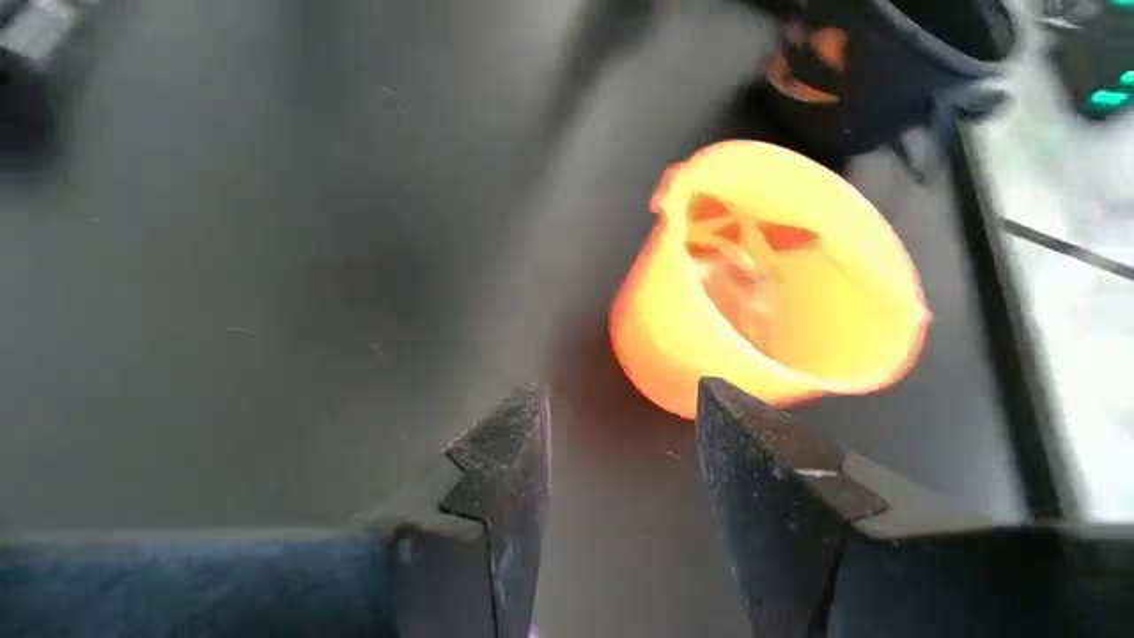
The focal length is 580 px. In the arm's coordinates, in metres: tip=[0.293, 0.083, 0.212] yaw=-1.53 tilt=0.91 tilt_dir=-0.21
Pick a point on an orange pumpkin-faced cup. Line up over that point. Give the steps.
Orange pumpkin-faced cup: at (769, 302)
Where the gripper would land: (458, 550)
Offset right in the picture ~ 0.179 m
Offset up in the picture ~ 0.151 m
Picture right, in the arm's axes = (cos(yaw), sin(yaw)) = (cos(-1.53), sin(-1.53)) = (0.041, -0.999)
Picture up, in the arm's axes = (-sin(yaw), cos(yaw)) = (0.999, 0.041)
Move = offset right * picture right + offset up * picture up = 0.179 * (0.041, -0.999) + 0.151 * (0.999, 0.041) = (0.158, -0.173) m
Goal = tip + move = (0.293, 0.083) + (0.158, -0.173) = (0.451, -0.090) m
Length of the move = sqrt(0.158**2 + (-0.173)**2) = 0.234 m
Already lined up (within 0.02 m)? 0.234 >= 0.02, so no
